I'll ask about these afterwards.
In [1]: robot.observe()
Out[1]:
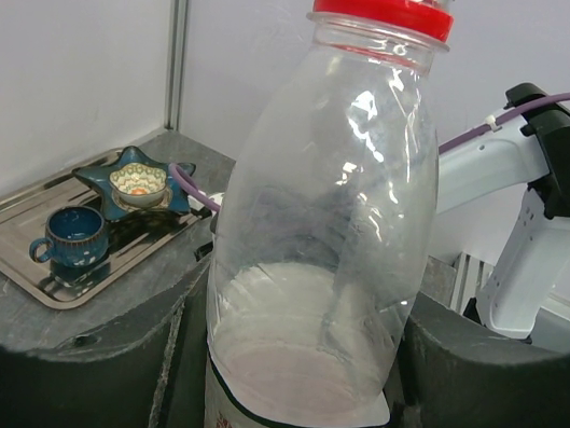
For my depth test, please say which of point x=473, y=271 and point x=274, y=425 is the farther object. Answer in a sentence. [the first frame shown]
That would be point x=473, y=271.
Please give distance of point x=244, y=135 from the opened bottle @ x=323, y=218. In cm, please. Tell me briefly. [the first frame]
approx 90.6 centimetres
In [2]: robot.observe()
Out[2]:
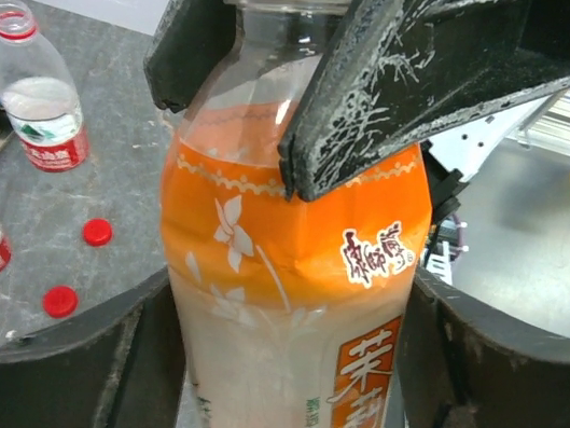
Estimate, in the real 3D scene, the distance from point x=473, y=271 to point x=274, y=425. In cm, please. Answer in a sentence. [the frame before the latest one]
That's roughly 84.1 centimetres.
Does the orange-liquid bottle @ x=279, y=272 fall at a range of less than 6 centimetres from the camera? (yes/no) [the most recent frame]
No
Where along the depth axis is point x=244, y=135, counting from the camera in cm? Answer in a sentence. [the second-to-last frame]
Point x=244, y=135 sits about 96.7 centimetres away.
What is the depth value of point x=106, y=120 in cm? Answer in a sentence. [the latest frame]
I'd say 58.5 centimetres.
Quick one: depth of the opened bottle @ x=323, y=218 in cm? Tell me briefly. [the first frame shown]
8.5 centimetres.
